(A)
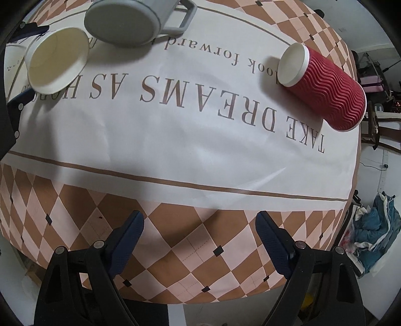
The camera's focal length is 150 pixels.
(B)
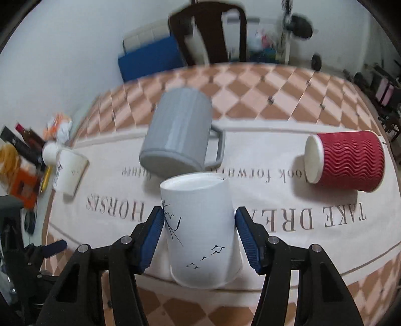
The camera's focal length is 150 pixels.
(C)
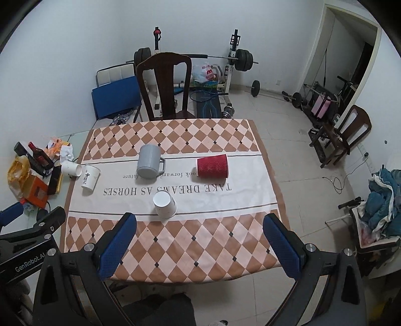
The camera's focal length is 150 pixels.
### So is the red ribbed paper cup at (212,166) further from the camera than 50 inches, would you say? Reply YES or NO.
NO.

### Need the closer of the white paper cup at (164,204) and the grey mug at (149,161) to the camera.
white paper cup

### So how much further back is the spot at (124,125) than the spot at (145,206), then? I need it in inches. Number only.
8

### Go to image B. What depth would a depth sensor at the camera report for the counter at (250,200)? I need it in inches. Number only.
7

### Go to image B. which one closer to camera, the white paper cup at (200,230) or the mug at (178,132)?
white paper cup

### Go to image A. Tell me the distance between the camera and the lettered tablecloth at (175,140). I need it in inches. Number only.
6

